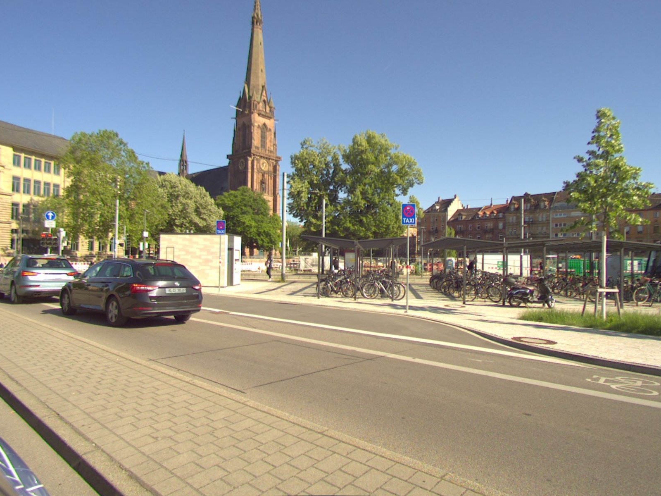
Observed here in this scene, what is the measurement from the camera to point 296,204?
62008 mm

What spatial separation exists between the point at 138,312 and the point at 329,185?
58666 mm

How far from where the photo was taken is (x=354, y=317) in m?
11.3

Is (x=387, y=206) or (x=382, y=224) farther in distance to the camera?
(x=387, y=206)

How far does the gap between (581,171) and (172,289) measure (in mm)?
11948

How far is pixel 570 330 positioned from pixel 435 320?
3047 mm

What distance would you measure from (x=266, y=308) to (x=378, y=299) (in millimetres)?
5758

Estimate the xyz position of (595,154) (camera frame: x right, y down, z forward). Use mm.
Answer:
(7551, -2596, 11809)

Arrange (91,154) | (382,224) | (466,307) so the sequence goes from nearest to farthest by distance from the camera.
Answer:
(466,307) → (382,224) → (91,154)

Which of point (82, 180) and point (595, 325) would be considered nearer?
point (595, 325)

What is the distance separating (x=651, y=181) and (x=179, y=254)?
20.3 metres

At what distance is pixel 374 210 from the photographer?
224ft

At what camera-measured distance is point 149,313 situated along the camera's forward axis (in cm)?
842

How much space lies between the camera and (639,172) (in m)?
10.8

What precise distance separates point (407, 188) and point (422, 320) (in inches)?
2082

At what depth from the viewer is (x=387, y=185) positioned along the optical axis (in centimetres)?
6021

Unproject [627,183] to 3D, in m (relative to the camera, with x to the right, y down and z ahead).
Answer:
(7.76, -1.63, 10.80)

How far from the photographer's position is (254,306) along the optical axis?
13.9 meters

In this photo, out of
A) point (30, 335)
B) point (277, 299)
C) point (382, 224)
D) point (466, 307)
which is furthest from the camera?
point (382, 224)

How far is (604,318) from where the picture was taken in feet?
35.7

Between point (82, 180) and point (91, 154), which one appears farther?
point (82, 180)

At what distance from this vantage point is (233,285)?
77.6 ft

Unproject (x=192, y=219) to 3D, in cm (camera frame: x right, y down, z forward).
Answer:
(-2400, -485, 7138)
